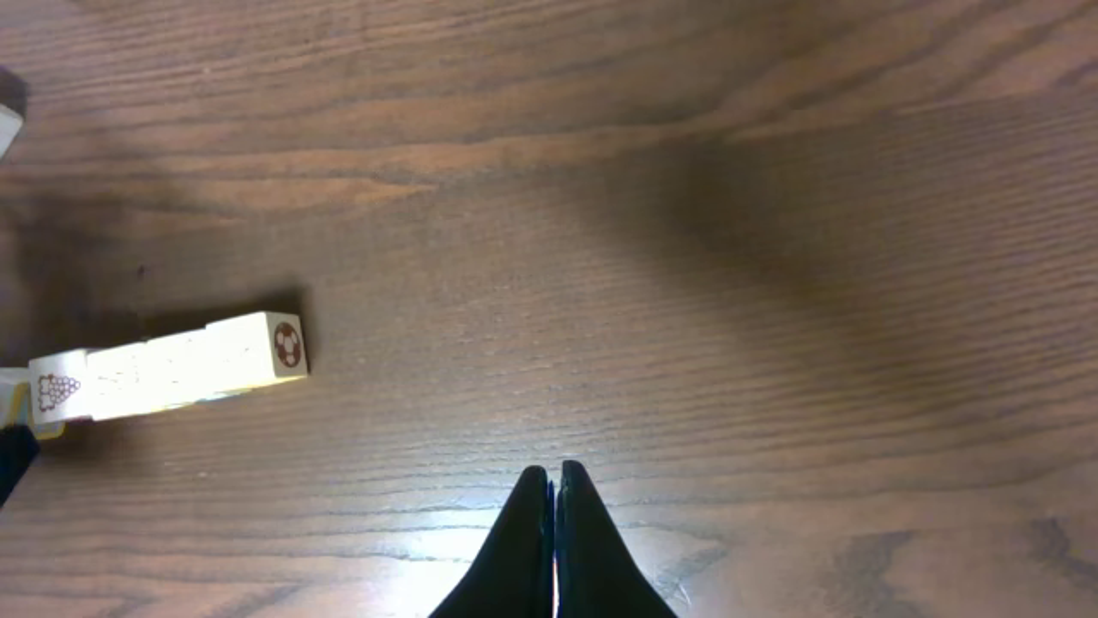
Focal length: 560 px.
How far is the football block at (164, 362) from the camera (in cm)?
25.5
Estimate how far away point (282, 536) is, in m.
0.26
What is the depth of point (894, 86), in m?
0.25
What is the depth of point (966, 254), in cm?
23.8
